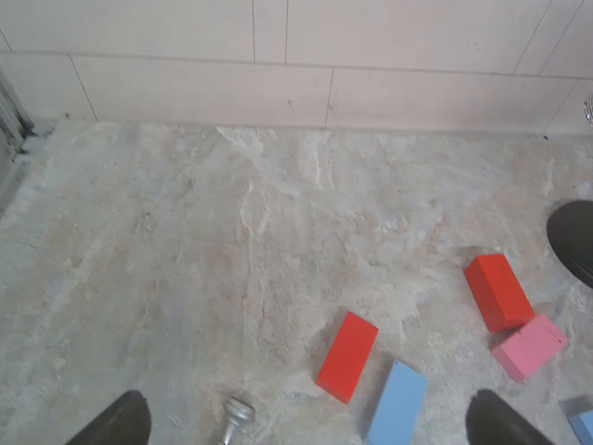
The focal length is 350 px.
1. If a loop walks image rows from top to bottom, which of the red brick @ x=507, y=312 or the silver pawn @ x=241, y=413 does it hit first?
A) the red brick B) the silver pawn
A)
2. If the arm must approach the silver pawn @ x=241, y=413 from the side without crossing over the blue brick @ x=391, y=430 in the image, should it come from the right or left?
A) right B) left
B)
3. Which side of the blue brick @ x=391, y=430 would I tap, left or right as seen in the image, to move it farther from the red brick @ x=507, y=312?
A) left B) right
B)
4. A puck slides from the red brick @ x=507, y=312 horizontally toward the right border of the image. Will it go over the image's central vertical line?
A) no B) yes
A)
